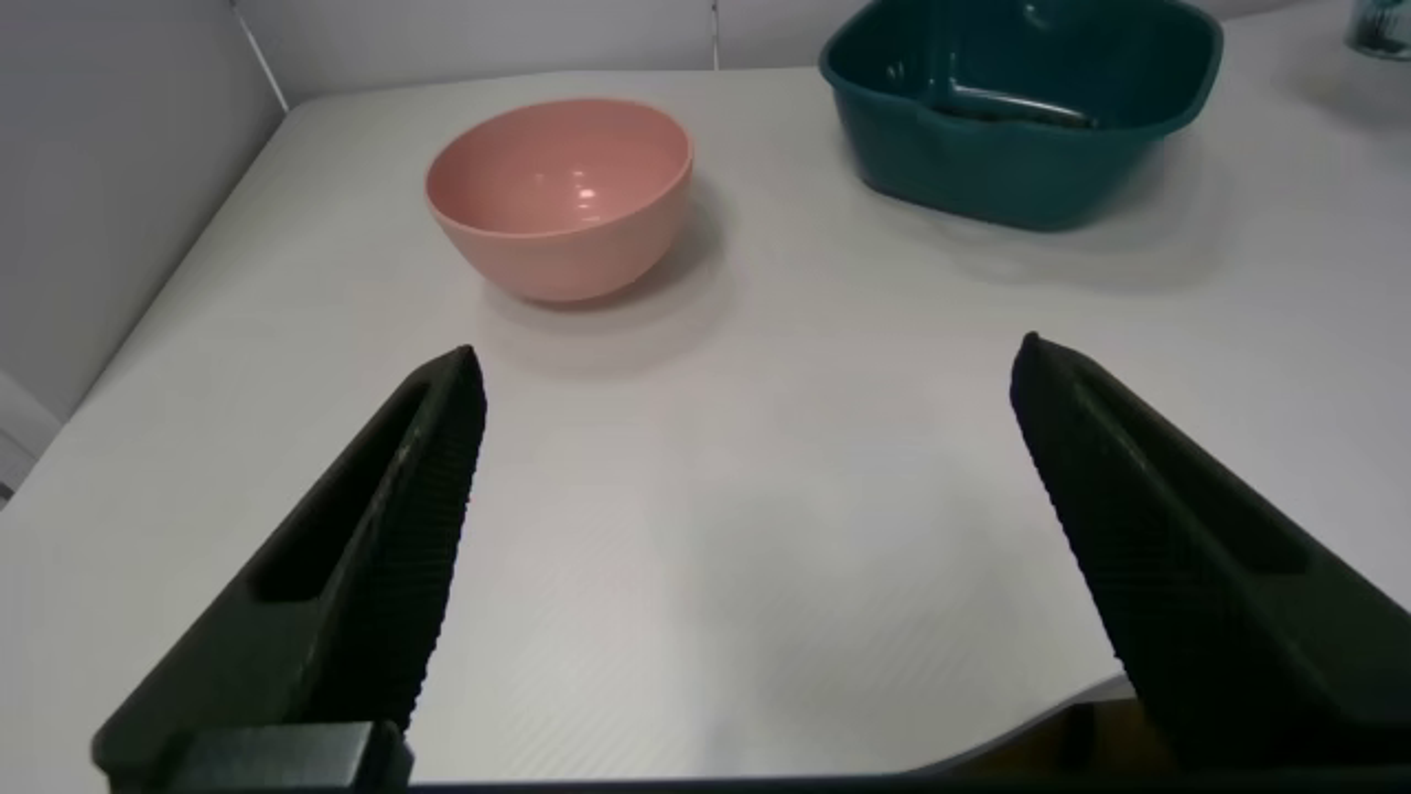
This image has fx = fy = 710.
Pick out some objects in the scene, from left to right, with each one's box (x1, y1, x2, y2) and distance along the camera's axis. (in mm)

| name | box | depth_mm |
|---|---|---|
| pink bowl | [426, 99, 692, 302] | 466 |
| teal plastic basin | [820, 0, 1224, 229] | 517 |

